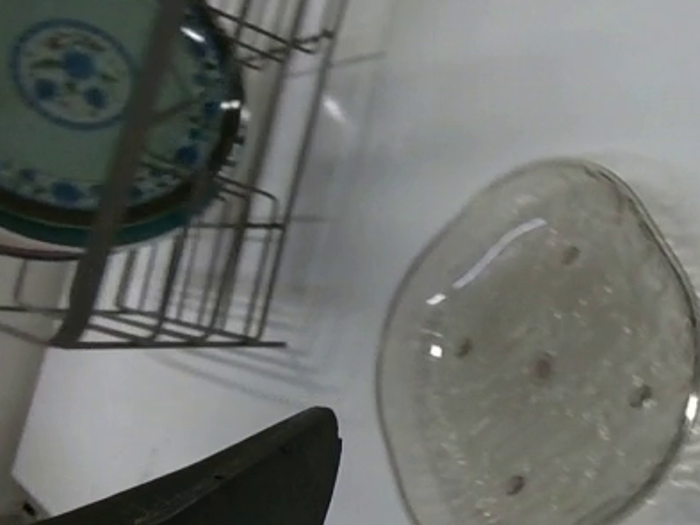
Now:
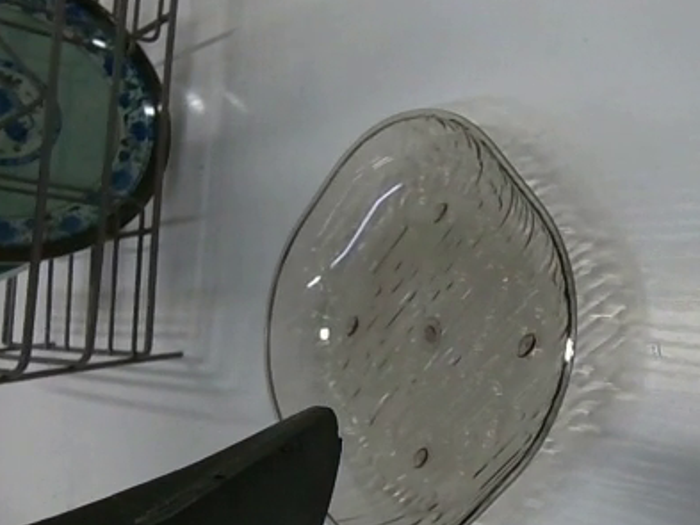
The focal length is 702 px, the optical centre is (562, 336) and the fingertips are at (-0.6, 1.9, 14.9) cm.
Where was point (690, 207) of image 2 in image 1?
out of view
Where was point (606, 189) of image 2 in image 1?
out of view
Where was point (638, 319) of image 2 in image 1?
out of view
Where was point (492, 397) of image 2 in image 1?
[597, 440]
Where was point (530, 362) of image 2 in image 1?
[641, 413]
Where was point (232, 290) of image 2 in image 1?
[346, 293]
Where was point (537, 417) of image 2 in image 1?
[642, 467]
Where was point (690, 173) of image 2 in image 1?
out of view
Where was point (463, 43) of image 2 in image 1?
[619, 102]
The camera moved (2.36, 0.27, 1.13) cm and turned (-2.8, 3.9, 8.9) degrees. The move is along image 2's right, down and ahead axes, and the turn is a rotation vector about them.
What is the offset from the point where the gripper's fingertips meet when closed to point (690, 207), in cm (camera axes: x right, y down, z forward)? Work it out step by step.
In image 1: out of view, so can't triangulate
Estimated depth: about 20.0 cm
Right of the camera = (x - centre x) * depth / focal length = (690 - 562) * 20.0 / 702 = 3.6 cm
Down from the camera = (y - centre y) * depth / focal length = (207 - 336) * 20.0 / 702 = -3.7 cm
From the fingertips = (right, down, depth) - fingertips = (3.6, -3.7, 20.0) - (-0.6, 1.9, 14.9) = (4.2, -5.6, 5.1) cm
Between the fingers? no
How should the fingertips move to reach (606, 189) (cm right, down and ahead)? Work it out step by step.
In image 1: out of view, so can't triangulate
Estimated depth: about 21.7 cm
Right of the camera = (x - centre x) * depth / focal length = (606 - 562) * 21.7 / 702 = 1.4 cm
Down from the camera = (y - centre y) * depth / focal length = (189 - 336) * 21.7 / 702 = -4.5 cm
From the fingertips = (right, down, depth) - fingertips = (1.4, -4.5, 21.7) - (-0.6, 1.9, 14.9) = (2.0, -6.4, 6.8) cm
Between the fingers? no
